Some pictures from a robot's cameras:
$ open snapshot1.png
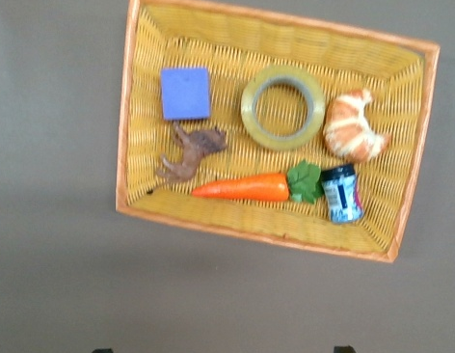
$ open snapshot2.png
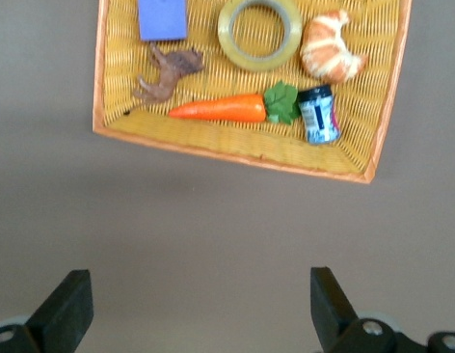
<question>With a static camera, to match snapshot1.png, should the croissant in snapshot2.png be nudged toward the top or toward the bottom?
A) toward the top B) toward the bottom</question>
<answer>B</answer>
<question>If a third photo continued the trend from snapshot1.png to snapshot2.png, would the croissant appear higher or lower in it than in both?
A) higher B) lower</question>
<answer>A</answer>
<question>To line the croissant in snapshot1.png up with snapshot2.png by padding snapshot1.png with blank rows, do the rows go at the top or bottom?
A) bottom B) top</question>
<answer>A</answer>
